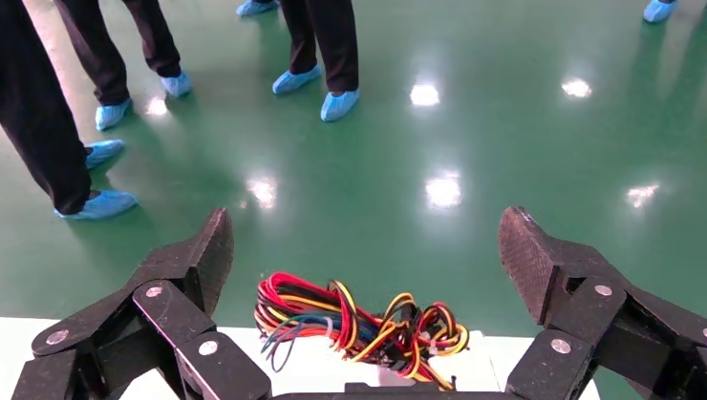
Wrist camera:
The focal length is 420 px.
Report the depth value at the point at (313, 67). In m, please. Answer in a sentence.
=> The distance from the camera to the point at (313, 67) is 2.154 m.
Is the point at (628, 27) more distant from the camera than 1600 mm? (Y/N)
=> Y
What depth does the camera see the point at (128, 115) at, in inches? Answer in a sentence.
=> Looking through the camera, the point at (128, 115) is about 81.5 in away.
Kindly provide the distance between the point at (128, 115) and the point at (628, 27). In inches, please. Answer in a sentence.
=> The vector from the point at (128, 115) to the point at (628, 27) has a length of 107.2 in.
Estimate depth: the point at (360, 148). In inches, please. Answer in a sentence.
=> The range from the camera to the point at (360, 148) is 71.1 in.
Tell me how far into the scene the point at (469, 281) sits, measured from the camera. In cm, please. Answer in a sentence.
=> From the viewpoint of this photo, the point at (469, 281) is 133.3 cm away.
